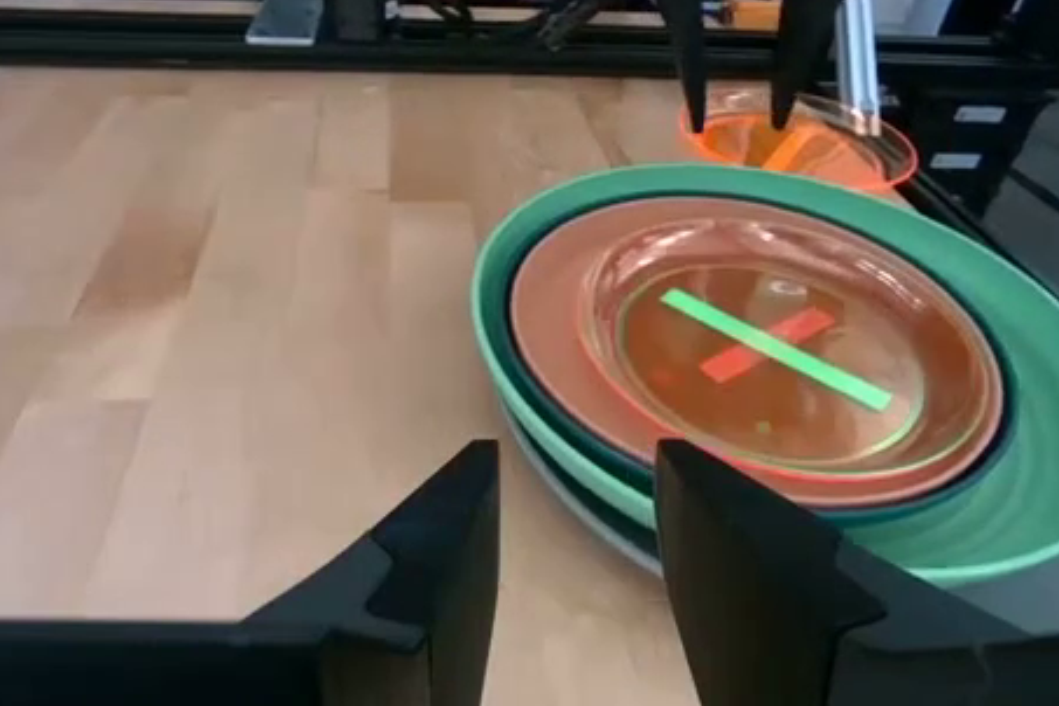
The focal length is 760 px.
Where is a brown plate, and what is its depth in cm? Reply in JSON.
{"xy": [646, 372], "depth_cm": 29.6}
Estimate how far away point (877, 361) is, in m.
0.308
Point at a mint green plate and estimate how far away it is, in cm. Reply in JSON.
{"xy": [1025, 515], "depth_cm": 26.1}
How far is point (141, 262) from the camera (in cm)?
38.3
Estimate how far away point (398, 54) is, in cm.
59.8
